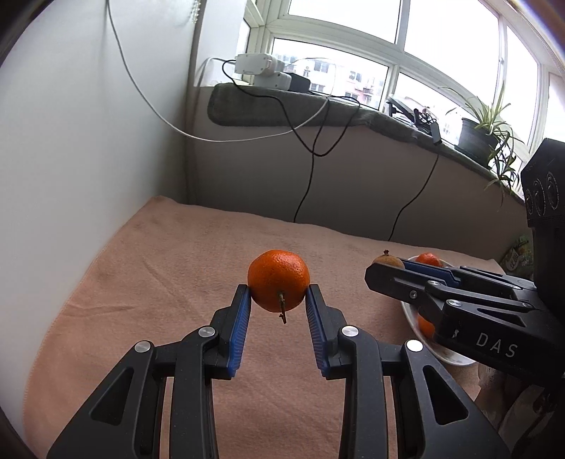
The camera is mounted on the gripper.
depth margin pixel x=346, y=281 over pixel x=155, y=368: 20.0 centimeters.
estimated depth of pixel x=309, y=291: 11.4 centimeters.
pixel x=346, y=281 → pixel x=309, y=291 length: 16.5 centimeters.
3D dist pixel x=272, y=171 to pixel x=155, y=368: 41.4 centimeters.
